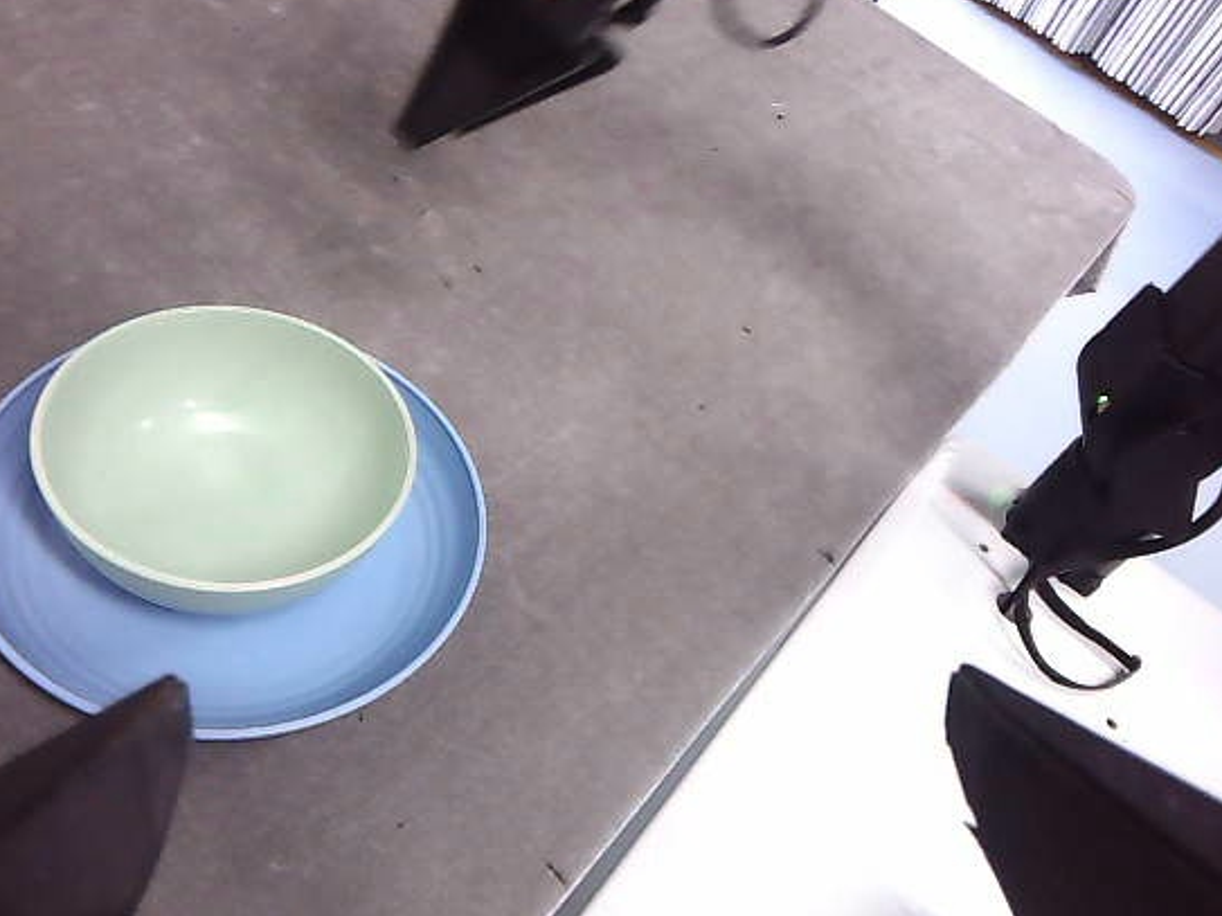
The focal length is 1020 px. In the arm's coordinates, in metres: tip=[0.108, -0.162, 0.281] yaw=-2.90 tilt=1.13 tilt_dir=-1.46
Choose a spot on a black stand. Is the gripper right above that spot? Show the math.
Black stand: at (1139, 453)
Spot straight below the gripper: below the picture
Gap right in the picture ≈ 0.317 m
Gap up in the picture ≈ 0.265 m
Picture right, in the arm's axes = (cos(yaw), sin(yaw)) = (cos(-2.90), sin(-2.90)) = (-0.971, -0.239)
Picture up, in the arm's axes = (-sin(yaw), cos(yaw)) = (0.239, -0.971)
Move = gap right × picture right + gap up × picture up = 0.317 × (-0.971, -0.239) + 0.265 × (0.239, -0.971) = (-0.244, -0.333) m
Target = tip + move = (0.108, -0.162) + (-0.244, -0.333) = (-0.136, -0.495) m
Length of the move = √((-0.244)² + (-0.333)²) = 0.413 m
Lined up (within 0.02 m)? 0.413 ≥ 0.02, so no
